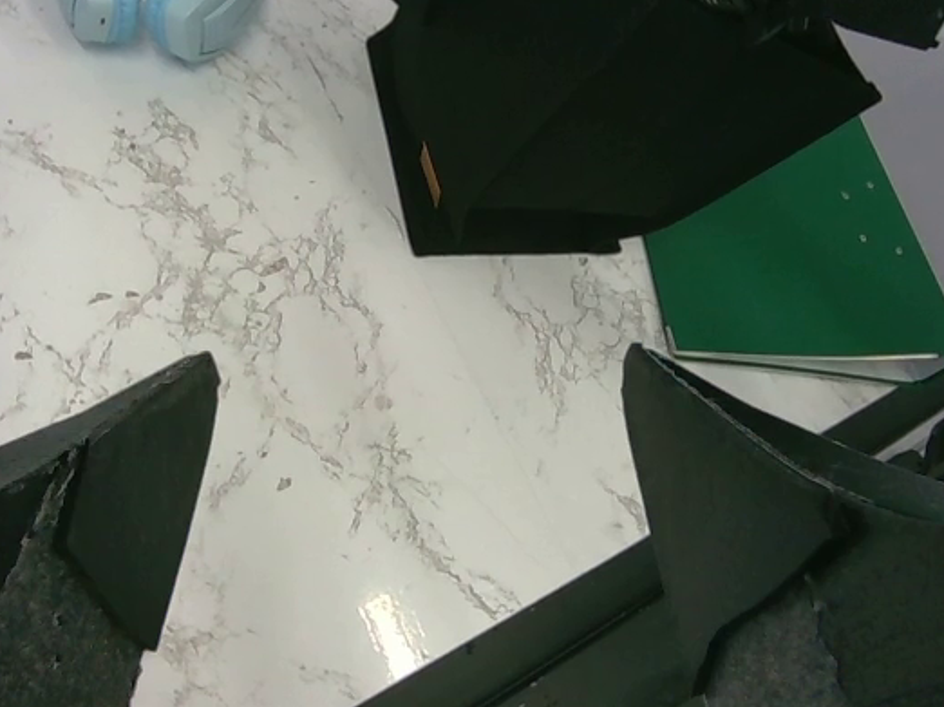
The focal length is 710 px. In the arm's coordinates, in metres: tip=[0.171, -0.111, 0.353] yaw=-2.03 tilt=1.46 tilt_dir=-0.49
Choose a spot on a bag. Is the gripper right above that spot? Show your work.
Bag: at (572, 107)
Where the gripper would land: (246, 611)
Gap right in the picture ~ 0.146 m
Gap up in the picture ~ 0.269 m
Picture right, in the arm's axes = (cos(yaw), sin(yaw)) = (cos(-2.03), sin(-2.03)) = (-0.443, -0.896)
Picture up, in the arm's axes = (-sin(yaw), cos(yaw)) = (0.896, -0.443)
Move = gap right * picture right + gap up * picture up = 0.146 * (-0.443, -0.896) + 0.269 * (0.896, -0.443) = (0.176, -0.250) m
New position = tip + move = (0.171, -0.111) + (0.176, -0.250) = (0.347, -0.361) m
Distance to move = sqrt(0.176**2 + (-0.250)**2) = 0.306 m
Lined up (within 0.02 m)? 0.306 >= 0.02, so no
